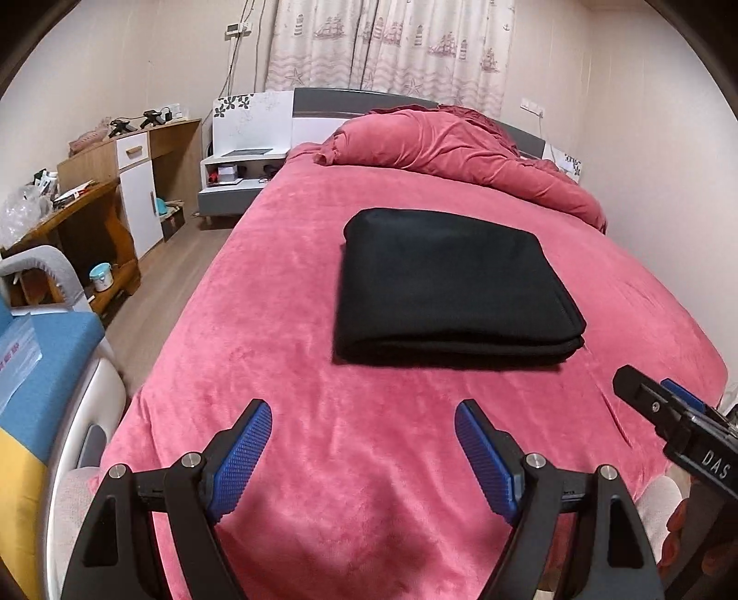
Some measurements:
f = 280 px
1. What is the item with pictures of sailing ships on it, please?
A curtain.
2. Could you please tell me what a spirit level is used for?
A spirit level is used to check whether a surface is perfectly horizontal or vertical.
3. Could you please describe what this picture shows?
A bedroom seen past black gripper jaws with blue pads, with a folded black cloth item lying on a bed with a pink cover.
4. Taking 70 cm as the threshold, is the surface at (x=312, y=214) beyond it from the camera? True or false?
False
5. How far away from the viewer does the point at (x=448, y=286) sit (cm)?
28.8
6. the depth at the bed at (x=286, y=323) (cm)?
31.4
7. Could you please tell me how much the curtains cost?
I can't tell from the photo.
